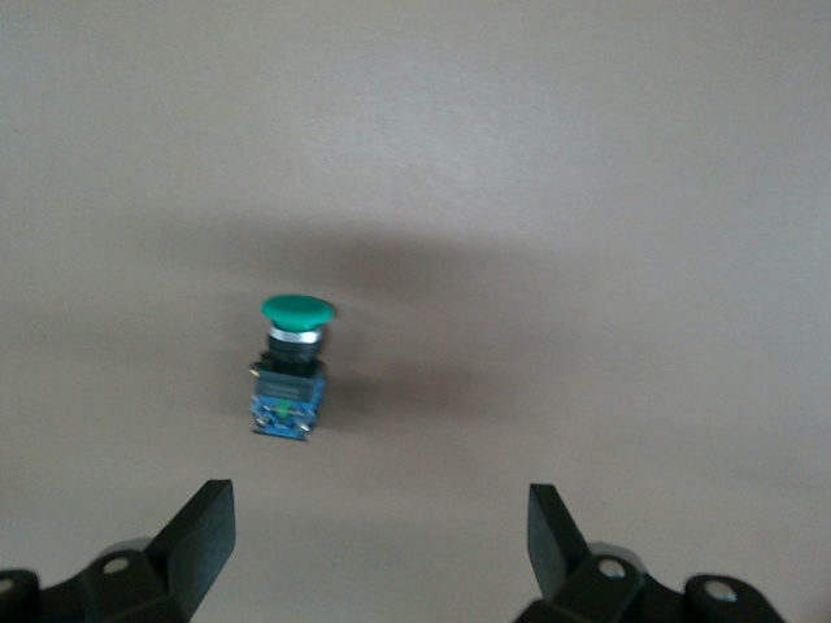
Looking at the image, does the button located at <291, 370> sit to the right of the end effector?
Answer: No
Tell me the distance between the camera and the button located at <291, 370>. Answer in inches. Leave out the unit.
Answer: 11.1
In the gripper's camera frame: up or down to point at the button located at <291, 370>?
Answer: up
